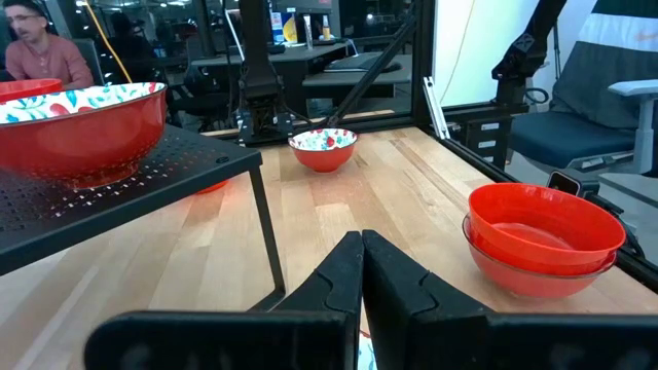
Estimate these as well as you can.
**Question:** Approach-axis distance from fingertips to the floral bowl at pixel (78, 134), please. Report lengths in cm.
**Answer:** Approx. 9.1 centimeters

**Question:** In the direction the fingers point, how far is the plain red bowl at pixel (538, 224) ahead of the jaws? Report lengths in cm.
**Answer:** Approx. 20.8 centimeters

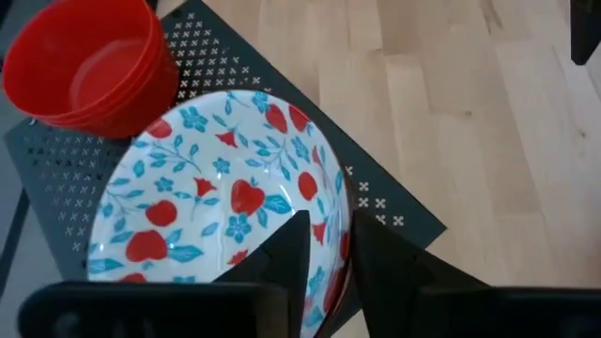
**Question:** Approach-axis distance from fingertips to the floral bowl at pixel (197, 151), please. Report lengths in cm.
**Answer:** Approx. 4.9 centimeters

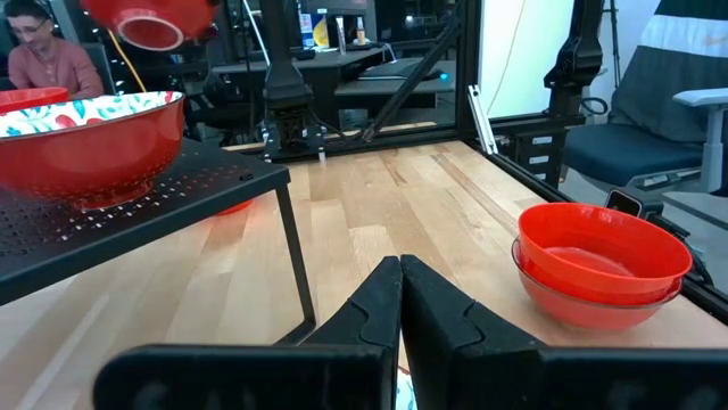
**Question:** Approach-axis distance from fingertips to the plain red bowl at pixel (597, 249), please. Report lengths in cm.
**Answer:** Approx. 20.8 centimeters

